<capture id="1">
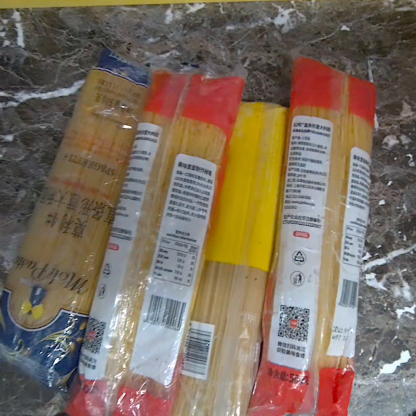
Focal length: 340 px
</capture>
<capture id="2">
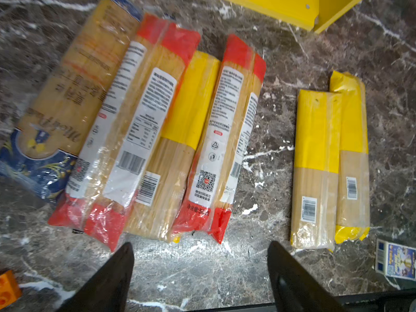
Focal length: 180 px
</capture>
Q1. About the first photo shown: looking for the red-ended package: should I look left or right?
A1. right

